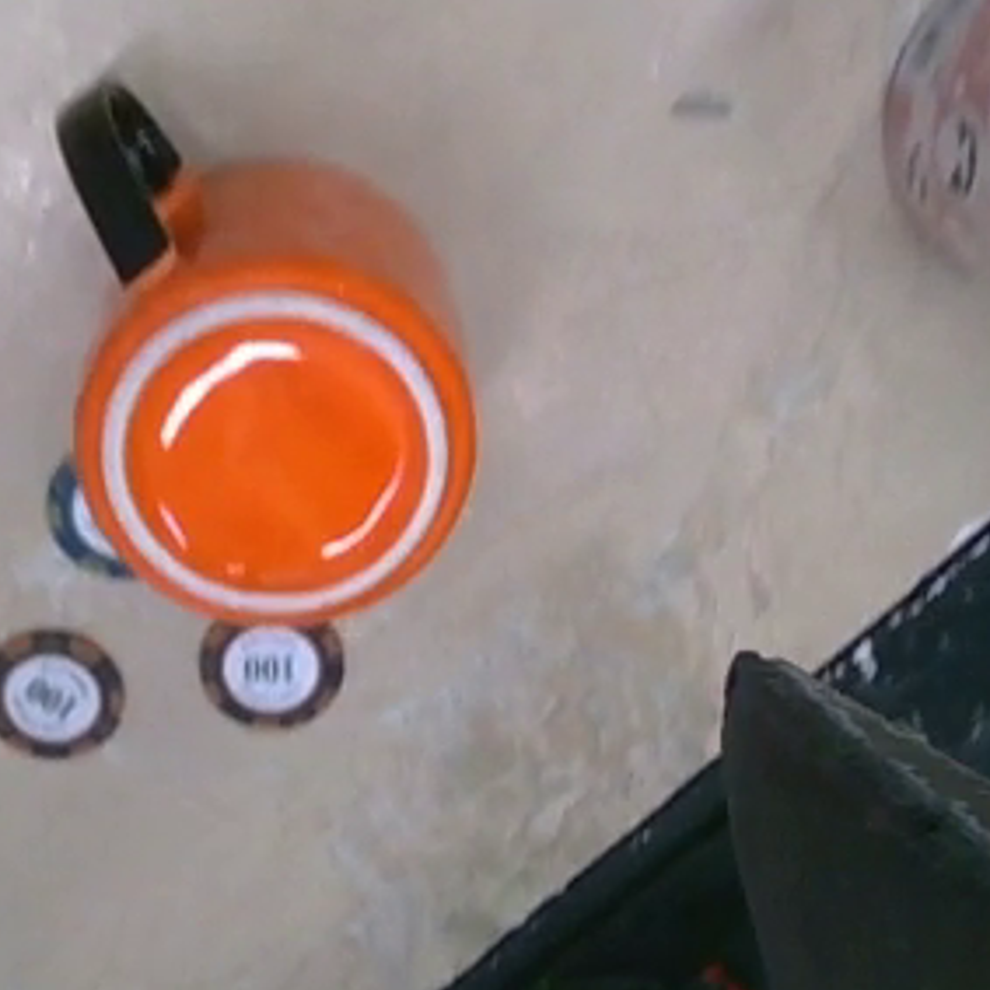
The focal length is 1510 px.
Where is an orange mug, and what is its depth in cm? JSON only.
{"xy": [278, 439], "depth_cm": 30.3}
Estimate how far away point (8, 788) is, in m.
0.429
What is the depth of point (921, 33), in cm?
35.7
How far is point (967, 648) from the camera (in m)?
0.418
